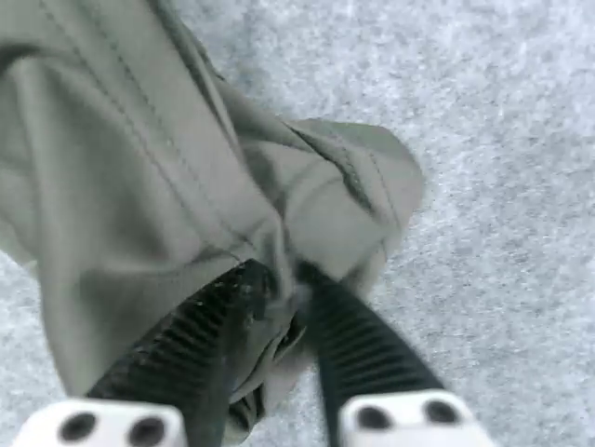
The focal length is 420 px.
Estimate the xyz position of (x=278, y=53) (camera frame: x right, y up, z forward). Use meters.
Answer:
(-0.004, 0.050, 0.129)

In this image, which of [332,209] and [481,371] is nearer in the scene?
[332,209]

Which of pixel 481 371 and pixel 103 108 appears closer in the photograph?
pixel 103 108

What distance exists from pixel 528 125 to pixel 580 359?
0.360 ft

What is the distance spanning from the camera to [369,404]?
0.250ft

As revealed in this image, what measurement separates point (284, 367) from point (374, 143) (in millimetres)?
86

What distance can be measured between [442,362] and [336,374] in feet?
0.350

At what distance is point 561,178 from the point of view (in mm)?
148

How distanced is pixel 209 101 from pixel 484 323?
5.34 inches

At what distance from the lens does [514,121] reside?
0.140m

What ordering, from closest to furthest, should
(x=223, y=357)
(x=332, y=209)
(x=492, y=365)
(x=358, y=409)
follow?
(x=358, y=409) < (x=223, y=357) < (x=332, y=209) < (x=492, y=365)

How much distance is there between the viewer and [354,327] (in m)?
0.101

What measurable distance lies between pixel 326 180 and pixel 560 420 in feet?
0.542

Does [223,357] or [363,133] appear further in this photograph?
[363,133]

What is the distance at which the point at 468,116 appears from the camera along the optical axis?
139 millimetres

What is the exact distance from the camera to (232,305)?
0.114 meters

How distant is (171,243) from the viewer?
5.59 inches

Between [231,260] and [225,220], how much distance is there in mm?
15

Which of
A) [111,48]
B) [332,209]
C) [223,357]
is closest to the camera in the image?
[223,357]

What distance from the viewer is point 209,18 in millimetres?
124

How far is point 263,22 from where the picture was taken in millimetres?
126

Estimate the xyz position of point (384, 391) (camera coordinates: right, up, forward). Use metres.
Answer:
(0.018, -0.033, 0.082)

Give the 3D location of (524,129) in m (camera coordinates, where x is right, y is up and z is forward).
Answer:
(0.078, 0.029, 0.141)
